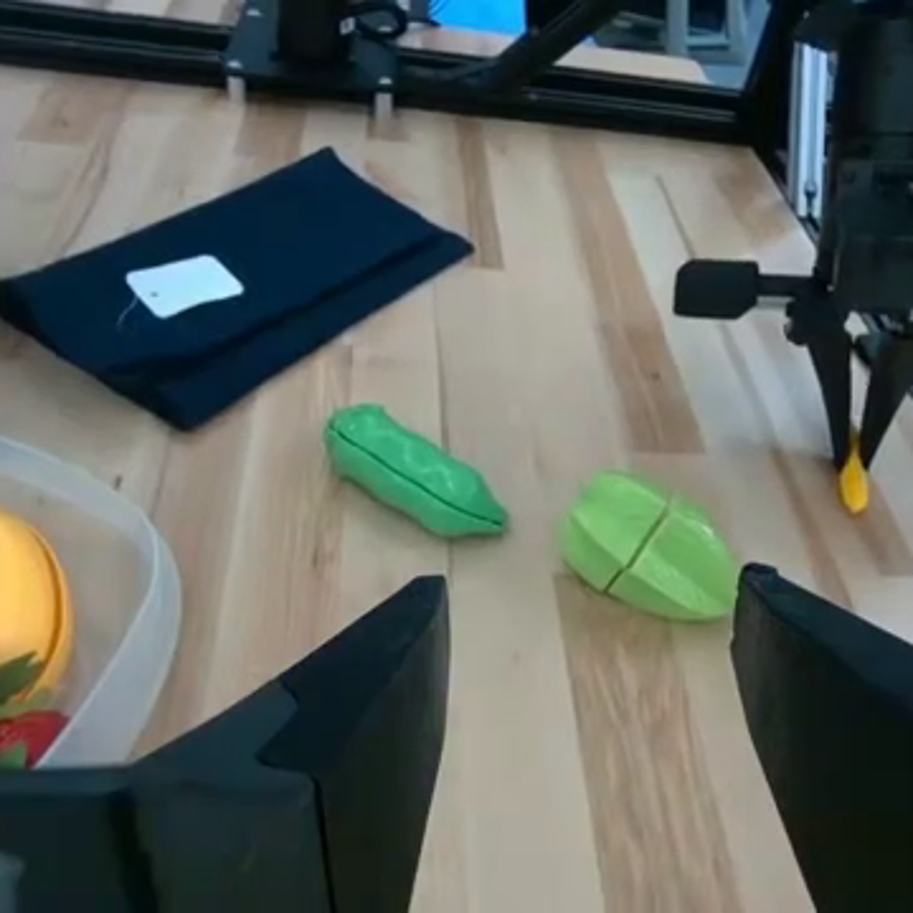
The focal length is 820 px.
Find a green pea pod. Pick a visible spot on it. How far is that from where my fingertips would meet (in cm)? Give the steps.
Where the fingertips would meet: at (586, 608), depth ~ 11.0 cm
Green pea pod: at (386, 457), depth ~ 34.5 cm
Forward = object depth - fingertip depth = 34.5 - 11.0 = 23.5 cm
Right of the fingertips ~ -6.2 cm
Down from the fingertips ~ -2.2 cm
Straight-line distance = sqrt(forward**2 + right**2 + down**2) = sqrt(23.5**2 + (-6.2)**2 + (-2.2)**2) = 24.4 cm
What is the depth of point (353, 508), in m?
0.355
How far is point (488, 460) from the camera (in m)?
0.388
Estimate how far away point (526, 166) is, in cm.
60.8
